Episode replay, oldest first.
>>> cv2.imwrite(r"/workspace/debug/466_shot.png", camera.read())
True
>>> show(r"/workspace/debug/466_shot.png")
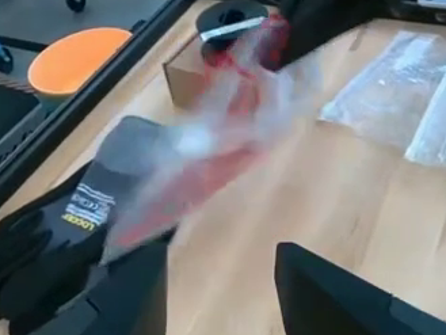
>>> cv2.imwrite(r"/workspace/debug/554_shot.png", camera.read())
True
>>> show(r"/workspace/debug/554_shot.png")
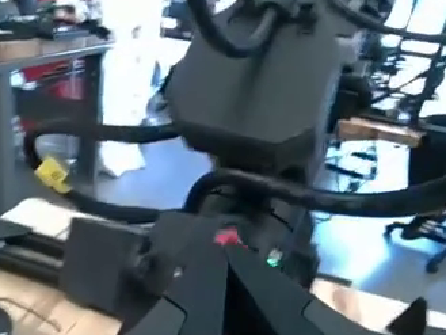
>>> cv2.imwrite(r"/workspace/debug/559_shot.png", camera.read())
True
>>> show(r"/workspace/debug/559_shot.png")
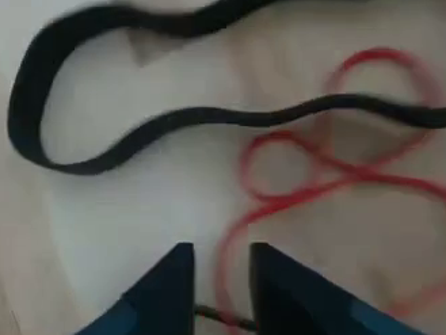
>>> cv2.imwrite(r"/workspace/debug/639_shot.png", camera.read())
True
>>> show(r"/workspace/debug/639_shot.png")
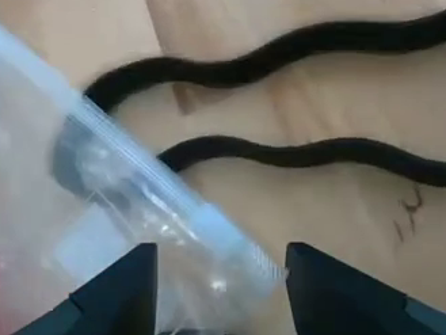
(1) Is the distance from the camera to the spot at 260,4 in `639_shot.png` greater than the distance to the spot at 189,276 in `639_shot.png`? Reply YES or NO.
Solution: YES
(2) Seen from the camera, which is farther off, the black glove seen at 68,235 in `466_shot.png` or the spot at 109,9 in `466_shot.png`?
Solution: the spot at 109,9 in `466_shot.png`
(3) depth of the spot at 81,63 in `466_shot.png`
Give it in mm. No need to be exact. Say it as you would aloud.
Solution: six hundred seventy-five millimetres
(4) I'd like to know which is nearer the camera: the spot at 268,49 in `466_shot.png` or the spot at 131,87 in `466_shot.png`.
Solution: the spot at 268,49 in `466_shot.png`
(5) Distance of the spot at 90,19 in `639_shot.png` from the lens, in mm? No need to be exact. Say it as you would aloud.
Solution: one hundred seventy-nine millimetres
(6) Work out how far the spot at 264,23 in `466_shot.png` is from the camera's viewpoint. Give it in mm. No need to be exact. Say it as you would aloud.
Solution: two hundred seventy-one millimetres
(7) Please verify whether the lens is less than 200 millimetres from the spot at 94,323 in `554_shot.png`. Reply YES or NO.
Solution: NO
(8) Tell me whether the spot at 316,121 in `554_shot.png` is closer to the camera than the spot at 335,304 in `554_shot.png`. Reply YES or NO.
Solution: YES
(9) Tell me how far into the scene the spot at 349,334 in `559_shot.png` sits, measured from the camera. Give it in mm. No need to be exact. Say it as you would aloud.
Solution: sixty-two millimetres
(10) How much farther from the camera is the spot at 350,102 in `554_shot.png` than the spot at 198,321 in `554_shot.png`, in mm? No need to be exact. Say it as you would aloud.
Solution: one hundred sixty-eight millimetres
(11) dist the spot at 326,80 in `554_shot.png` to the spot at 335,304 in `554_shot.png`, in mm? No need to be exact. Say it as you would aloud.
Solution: four hundred eighty-three millimetres
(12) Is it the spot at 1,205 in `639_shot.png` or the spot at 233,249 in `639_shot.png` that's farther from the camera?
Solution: the spot at 1,205 in `639_shot.png`
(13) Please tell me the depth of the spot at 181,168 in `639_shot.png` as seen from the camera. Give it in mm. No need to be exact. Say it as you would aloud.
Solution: one hundred forty-four millimetres
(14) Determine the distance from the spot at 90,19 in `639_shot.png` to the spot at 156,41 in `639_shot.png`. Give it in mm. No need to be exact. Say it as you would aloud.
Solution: thirty-five millimetres
